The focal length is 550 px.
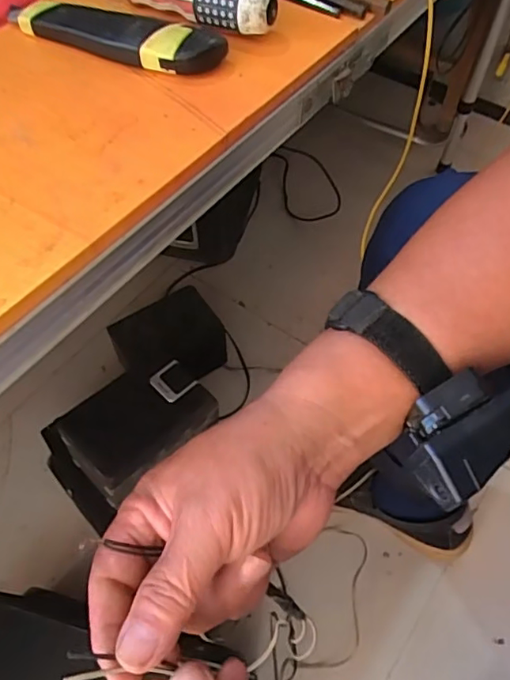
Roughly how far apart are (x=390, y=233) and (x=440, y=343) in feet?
0.524

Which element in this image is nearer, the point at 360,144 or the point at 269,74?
the point at 269,74

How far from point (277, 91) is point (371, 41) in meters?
0.125

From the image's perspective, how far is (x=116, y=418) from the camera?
561 mm

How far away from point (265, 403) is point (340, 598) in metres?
0.491

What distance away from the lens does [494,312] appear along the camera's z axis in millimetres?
268

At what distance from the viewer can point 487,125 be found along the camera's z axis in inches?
40.49

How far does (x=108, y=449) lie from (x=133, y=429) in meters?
0.030

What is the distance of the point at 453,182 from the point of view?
379 mm

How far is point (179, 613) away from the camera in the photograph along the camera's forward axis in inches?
8.52

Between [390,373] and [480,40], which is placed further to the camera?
[480,40]

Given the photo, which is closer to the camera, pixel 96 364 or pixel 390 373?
pixel 390 373

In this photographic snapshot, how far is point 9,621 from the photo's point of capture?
1.783 feet

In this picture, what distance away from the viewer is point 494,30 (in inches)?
32.01

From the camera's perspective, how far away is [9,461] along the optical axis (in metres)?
0.753

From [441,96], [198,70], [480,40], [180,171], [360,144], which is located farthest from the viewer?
[441,96]

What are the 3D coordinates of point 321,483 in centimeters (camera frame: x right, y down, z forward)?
(3.2, 6.8, 26.1)

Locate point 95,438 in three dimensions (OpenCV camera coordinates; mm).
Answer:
(-161, 99, 550)

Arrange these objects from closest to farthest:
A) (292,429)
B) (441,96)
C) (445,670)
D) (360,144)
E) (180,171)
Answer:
(292,429) < (180,171) < (445,670) < (360,144) < (441,96)

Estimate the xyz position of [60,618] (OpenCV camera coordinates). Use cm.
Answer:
(-19.7, 28.2, 55.4)

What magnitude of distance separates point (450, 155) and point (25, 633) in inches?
40.62

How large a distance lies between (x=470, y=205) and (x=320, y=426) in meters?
0.138

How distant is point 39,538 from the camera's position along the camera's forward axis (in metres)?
0.715
